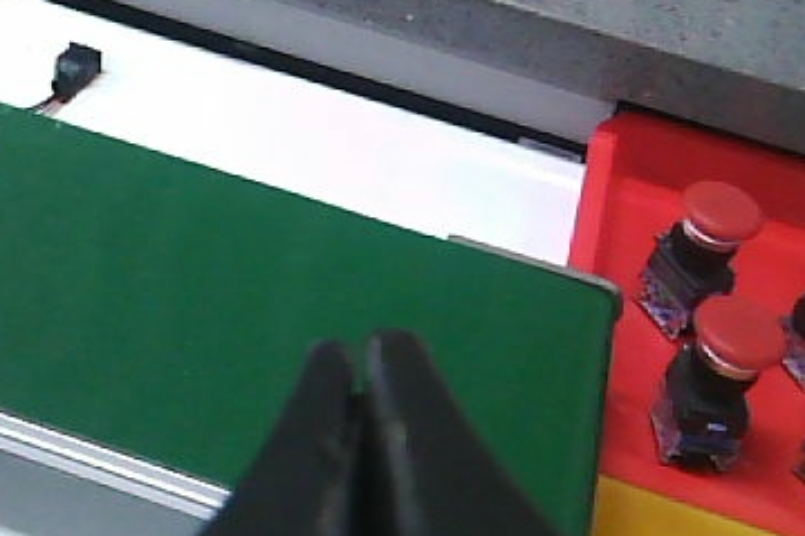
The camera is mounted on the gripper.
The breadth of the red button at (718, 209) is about 3 centimeters.
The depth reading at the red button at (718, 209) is 51 centimeters.
